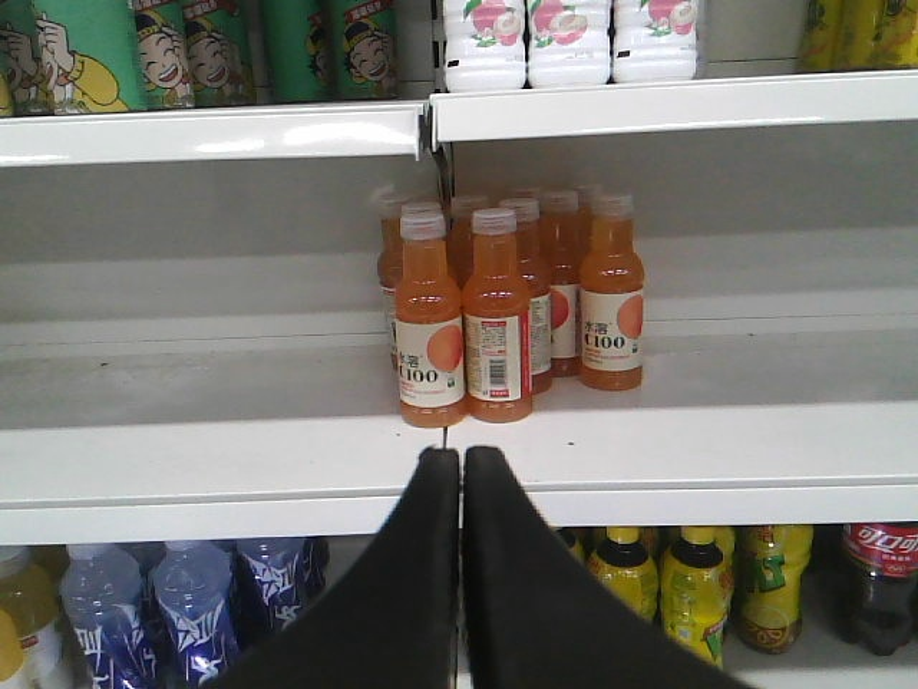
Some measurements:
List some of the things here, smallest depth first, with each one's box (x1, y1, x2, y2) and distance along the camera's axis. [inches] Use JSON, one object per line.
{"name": "green chip canister", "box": [33, 0, 146, 115], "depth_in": 19.3}
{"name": "green chip canister", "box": [132, 0, 195, 109], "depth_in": 22.3}
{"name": "orange juice bottle", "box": [462, 208, 532, 422], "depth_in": 24.9}
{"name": "orange juice bottle", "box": [396, 211, 466, 428], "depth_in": 24.9}
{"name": "yellow bottle", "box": [660, 527, 732, 667], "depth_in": 25.7}
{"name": "orange juice bottle", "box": [448, 195, 489, 287], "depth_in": 26.0}
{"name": "yellow bottle", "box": [588, 527, 658, 622], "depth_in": 26.0}
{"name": "green chip canister", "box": [182, 0, 255, 106], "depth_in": 26.3}
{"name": "orange juice bottle", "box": [499, 198, 552, 393], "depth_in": 27.1}
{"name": "orange juice bottle", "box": [581, 194, 644, 390], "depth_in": 27.2}
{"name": "yellow bottle", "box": [0, 547, 73, 689], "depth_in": 27.3}
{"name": "green chip canister", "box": [328, 0, 397, 99], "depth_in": 27.5}
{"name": "dark cola bottle", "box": [842, 522, 918, 656], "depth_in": 28.4}
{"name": "green chip canister", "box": [261, 0, 333, 102], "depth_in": 28.5}
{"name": "orange juice bottle", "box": [541, 189, 579, 378], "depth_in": 28.6}
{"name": "orange juice bottle", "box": [377, 194, 407, 369], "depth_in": 28.7}
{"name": "yellow bottle", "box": [737, 525, 813, 653], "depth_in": 28.7}
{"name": "orange juice bottle", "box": [575, 184, 602, 266], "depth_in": 29.0}

